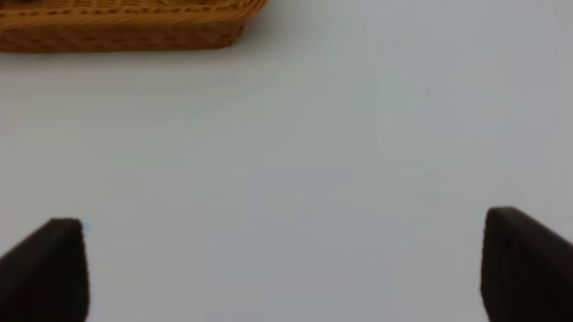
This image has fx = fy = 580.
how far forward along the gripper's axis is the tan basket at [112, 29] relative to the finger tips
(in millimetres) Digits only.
388
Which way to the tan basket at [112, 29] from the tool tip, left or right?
left
